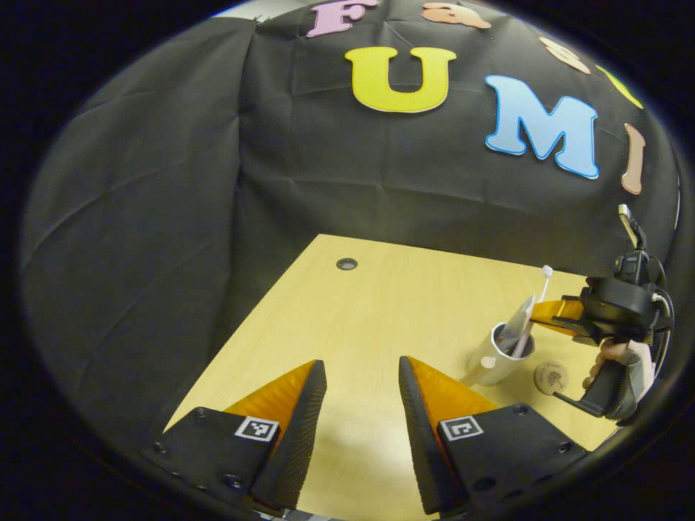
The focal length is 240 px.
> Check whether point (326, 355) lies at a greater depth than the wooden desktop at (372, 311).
No.
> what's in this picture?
a fisheye view of a gripper's two jaws over a light wooden table, with a white cup of items and a second hand-held gripper on the right, and colourful letters on a black cloth behind.
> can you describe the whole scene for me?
a pale wooden table stands in front of a black cloth backdrop decorated with big colourful letters. two black and orange gripper jaws reach in from the bottom, and another gripper held by a hand is on the right. near that one there's a white cup with a few slim items in it and a small round object beside it.
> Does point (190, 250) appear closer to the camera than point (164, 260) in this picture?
No.
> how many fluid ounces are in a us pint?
16 us fluid ounces
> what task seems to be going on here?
handling slim items in a cup with a gripper
